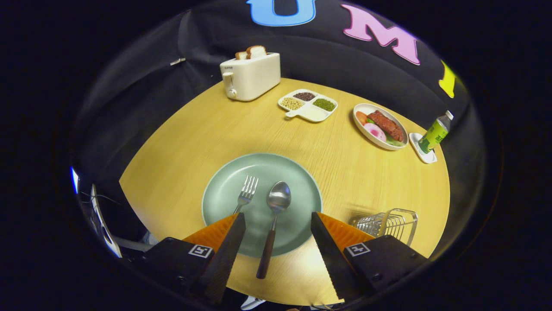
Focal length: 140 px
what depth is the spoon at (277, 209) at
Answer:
approx. 21.7 cm
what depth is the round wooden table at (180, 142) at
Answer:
approx. 32.1 cm
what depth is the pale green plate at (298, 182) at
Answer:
approx. 24.4 cm
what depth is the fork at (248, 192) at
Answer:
approx. 23.8 cm
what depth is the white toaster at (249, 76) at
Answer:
approx. 33.0 cm
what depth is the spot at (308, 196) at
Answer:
approx. 22.8 cm
